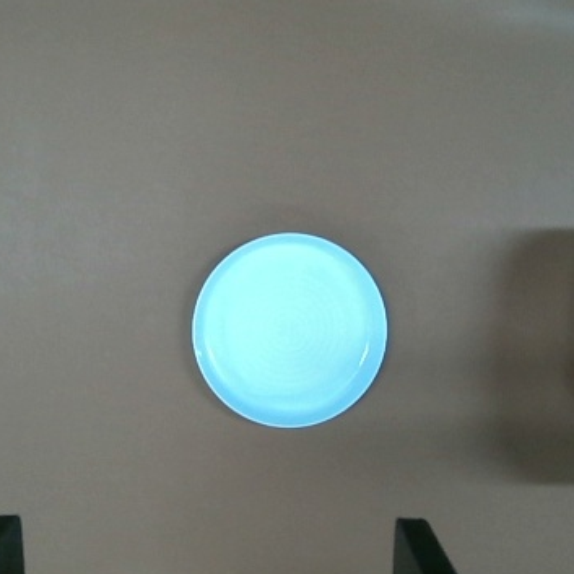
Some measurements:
**Question:** Tell me the width of the light blue plate @ [291, 316] in the real world. I need it in millimetres.
**Answer:** 186

**Question:** Estimate the camera's range to the light blue plate @ [291, 316]. I need it in millimetres.
**Answer:** 615

